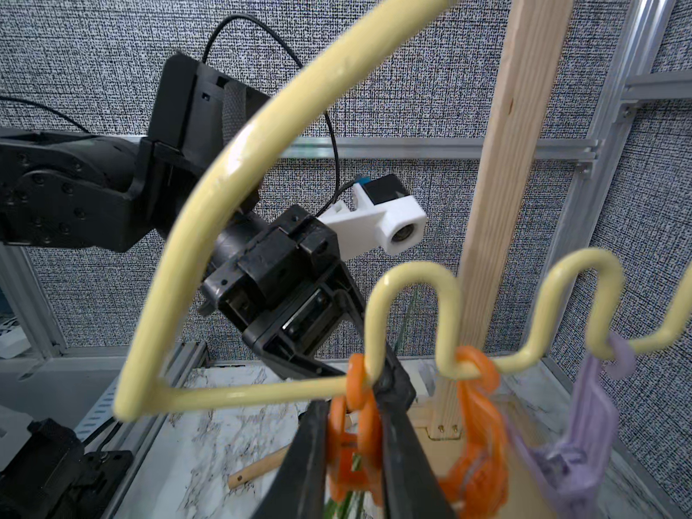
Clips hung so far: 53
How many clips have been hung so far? 53 clips
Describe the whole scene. A yellow bar with wavy bends crosses the view, with orange and purple clips hanging from it and gripper fingers at one of the orange clips. Behind it are a black robot arm with a white camera-like part, an upright wooden post and a marble-patterned surface. Speckled grey panels in a metal frame surround the workspace.
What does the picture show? A gripper is at an orange clip on a wavy yellow hanger-like bar, with a black robot arm behind it.
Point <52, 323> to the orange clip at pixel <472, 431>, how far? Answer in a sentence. I get 81.7 centimetres.
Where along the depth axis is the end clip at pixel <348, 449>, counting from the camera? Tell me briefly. Around 9.1 centimetres.
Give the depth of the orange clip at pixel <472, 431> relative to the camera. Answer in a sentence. It's 10.7 centimetres away.
